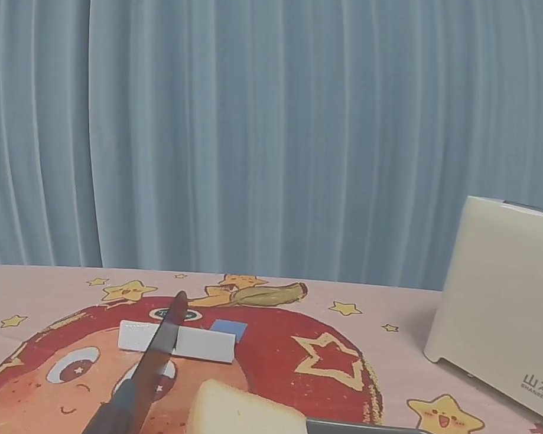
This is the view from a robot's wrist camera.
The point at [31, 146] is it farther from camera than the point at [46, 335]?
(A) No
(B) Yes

(B)

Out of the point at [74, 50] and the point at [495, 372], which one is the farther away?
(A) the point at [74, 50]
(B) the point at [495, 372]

(A)

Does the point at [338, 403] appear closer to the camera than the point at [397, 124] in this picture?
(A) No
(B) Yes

(B)

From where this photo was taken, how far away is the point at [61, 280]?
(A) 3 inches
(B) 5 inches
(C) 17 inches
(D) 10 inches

(C)

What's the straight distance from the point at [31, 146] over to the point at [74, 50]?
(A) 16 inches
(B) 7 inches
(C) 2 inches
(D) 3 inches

(A)

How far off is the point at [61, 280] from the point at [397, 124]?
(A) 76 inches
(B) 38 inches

(B)

